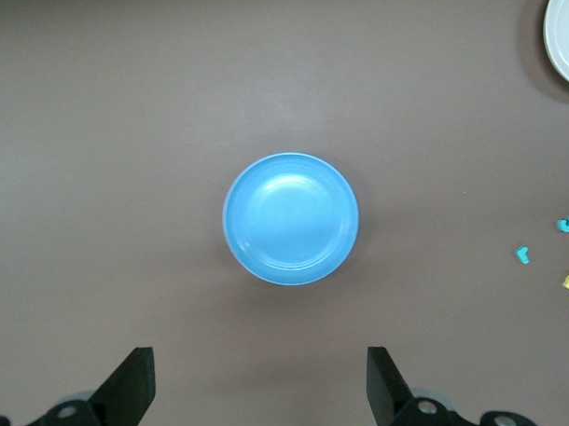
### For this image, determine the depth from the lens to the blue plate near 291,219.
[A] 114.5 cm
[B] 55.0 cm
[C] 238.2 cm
[B] 55.0 cm

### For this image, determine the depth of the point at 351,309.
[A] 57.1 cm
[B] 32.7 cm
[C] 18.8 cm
[A] 57.1 cm

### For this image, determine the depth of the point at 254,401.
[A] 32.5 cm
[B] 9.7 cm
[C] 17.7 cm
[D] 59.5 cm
[D] 59.5 cm

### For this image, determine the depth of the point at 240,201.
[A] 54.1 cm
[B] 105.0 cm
[A] 54.1 cm

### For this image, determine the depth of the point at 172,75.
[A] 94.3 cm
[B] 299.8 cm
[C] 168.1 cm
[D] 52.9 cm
[D] 52.9 cm

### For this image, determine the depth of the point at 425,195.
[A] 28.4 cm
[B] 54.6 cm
[B] 54.6 cm

